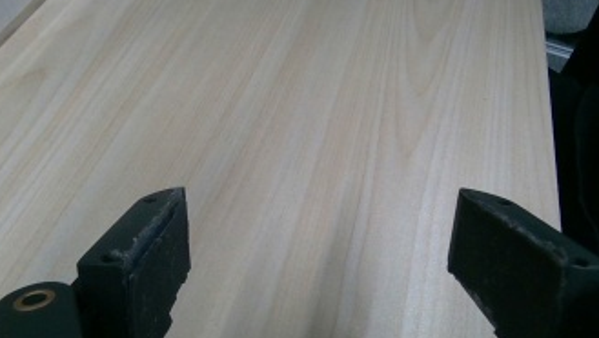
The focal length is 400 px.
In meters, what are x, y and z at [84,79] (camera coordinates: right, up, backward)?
(-0.097, 0.041, -0.177)

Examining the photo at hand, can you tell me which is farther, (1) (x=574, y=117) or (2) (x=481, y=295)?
(1) (x=574, y=117)

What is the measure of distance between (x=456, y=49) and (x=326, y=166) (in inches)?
4.43

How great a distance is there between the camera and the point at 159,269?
76 millimetres

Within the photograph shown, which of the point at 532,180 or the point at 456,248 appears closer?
the point at 456,248

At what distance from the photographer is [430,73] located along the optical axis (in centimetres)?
21.0

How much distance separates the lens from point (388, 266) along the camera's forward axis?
0.148 m

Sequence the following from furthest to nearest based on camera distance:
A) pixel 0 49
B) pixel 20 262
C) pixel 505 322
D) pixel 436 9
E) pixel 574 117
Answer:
pixel 574 117
pixel 436 9
pixel 0 49
pixel 20 262
pixel 505 322

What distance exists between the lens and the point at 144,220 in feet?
0.252

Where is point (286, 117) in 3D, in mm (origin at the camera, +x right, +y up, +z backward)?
(-6, 23, -180)

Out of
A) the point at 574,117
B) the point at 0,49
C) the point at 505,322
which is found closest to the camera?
the point at 505,322

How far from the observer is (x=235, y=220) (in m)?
0.149

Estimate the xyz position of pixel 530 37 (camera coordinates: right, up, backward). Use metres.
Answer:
(0.136, 0.077, -0.239)

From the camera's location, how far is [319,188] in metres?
0.162

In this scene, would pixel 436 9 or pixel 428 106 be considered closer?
pixel 428 106

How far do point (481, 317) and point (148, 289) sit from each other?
0.121 meters

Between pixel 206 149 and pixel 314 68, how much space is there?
0.235 ft

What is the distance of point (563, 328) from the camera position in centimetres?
6.7

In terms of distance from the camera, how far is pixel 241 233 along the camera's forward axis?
14.7 centimetres

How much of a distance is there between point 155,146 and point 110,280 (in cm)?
10.7

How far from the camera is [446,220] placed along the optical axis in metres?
0.162

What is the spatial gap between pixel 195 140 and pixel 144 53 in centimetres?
5.8
